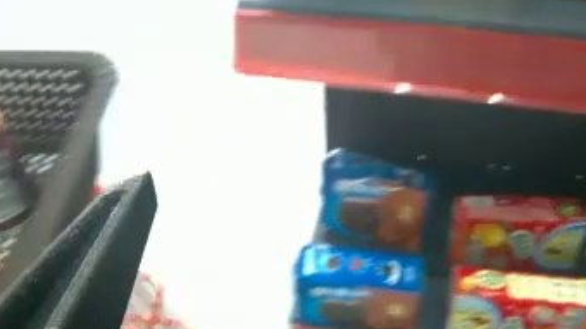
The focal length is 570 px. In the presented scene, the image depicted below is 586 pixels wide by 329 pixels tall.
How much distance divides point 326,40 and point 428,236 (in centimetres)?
39.8

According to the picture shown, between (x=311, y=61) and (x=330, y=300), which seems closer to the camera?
(x=311, y=61)

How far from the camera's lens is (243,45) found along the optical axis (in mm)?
343

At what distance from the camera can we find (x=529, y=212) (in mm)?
585

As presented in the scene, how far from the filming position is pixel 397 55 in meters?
0.320

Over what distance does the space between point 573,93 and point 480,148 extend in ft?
1.072

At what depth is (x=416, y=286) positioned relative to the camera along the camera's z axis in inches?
21.51

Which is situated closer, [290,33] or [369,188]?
[290,33]

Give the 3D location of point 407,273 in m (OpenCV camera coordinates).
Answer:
(0.116, 0.109, 0.556)

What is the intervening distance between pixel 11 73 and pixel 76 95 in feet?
0.150

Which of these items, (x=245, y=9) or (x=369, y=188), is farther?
(x=369, y=188)

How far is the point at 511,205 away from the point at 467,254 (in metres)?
0.074

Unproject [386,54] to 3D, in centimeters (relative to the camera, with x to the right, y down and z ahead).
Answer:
(5.3, -6.1, 32.1)

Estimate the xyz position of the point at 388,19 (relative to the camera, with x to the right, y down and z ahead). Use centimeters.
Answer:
(5.2, -7.7, 31.3)

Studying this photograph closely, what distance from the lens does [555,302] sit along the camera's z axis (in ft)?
1.719

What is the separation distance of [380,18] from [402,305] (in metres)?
0.338

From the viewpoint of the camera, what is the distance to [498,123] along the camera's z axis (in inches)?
23.64

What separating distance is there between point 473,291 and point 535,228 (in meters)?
0.105

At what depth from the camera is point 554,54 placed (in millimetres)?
298

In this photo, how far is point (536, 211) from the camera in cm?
58.5

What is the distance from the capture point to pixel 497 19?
0.301 m
